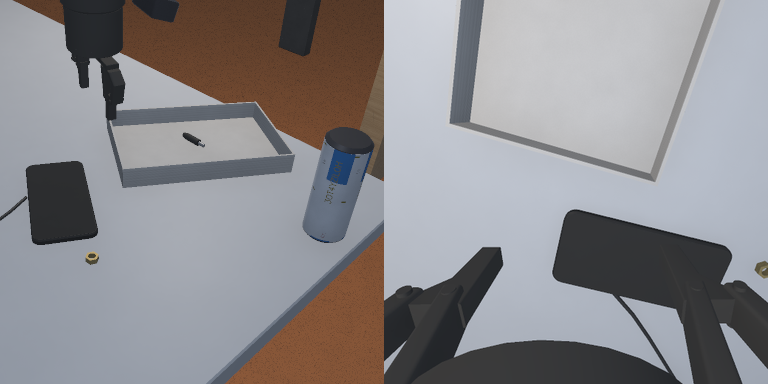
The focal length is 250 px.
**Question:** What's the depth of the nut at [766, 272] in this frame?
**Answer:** 0.218 m

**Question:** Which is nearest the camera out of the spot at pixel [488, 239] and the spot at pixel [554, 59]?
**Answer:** the spot at pixel [554, 59]

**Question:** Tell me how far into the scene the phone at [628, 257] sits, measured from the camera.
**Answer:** 0.226 m

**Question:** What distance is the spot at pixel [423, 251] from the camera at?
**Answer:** 0.263 m

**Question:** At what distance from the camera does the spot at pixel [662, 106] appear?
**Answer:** 0.189 m

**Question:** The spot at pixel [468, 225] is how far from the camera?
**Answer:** 0.247 m

